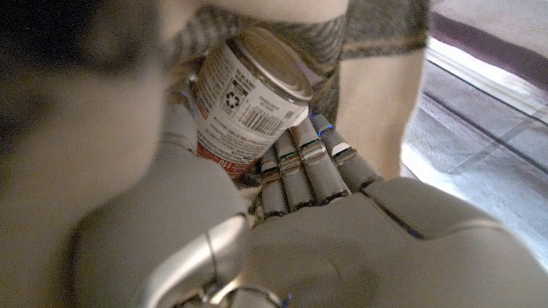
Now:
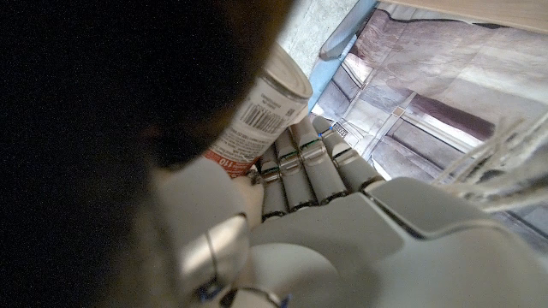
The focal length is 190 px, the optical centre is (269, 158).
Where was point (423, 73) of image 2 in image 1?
out of view
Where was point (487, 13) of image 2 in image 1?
out of view
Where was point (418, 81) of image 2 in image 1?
out of view
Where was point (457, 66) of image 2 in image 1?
out of view
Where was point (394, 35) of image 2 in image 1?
out of view
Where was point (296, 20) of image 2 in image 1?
out of view
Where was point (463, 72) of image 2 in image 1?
out of view
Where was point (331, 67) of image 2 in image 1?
out of view
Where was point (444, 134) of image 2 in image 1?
[438, 56]
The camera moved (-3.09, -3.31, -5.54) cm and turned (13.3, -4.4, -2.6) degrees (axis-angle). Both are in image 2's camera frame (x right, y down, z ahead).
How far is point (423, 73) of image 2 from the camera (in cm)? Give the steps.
In image 1: out of view, so can't triangulate
Estimated depth ≈ 51.1 cm
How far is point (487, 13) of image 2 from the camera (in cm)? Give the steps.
In image 1: out of view, so can't triangulate
Estimated depth ≈ 39.7 cm
